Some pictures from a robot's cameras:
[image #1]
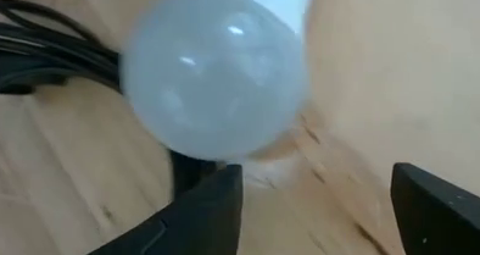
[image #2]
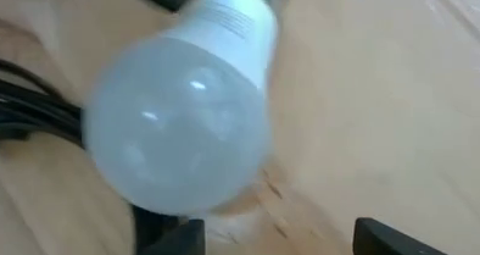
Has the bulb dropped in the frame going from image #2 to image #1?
No.
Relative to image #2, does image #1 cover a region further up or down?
Down.
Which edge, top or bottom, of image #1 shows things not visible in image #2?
Bottom.
